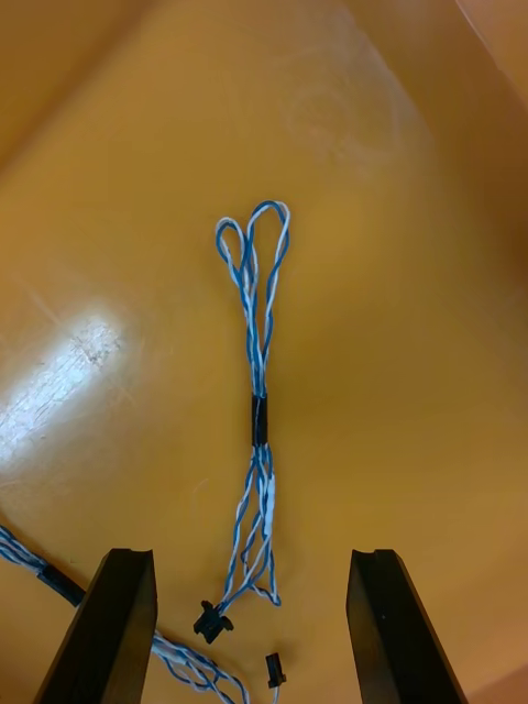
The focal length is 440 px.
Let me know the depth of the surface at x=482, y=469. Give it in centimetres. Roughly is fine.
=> Its depth is about 15 cm.
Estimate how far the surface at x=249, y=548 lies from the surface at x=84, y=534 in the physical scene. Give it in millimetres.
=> About 63 mm apart.
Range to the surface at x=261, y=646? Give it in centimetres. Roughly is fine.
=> The surface at x=261, y=646 sits about 18 cm away.
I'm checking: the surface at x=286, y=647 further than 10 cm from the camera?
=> yep
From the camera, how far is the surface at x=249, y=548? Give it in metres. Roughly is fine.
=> Looks like 0.16 m.
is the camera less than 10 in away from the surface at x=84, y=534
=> yep
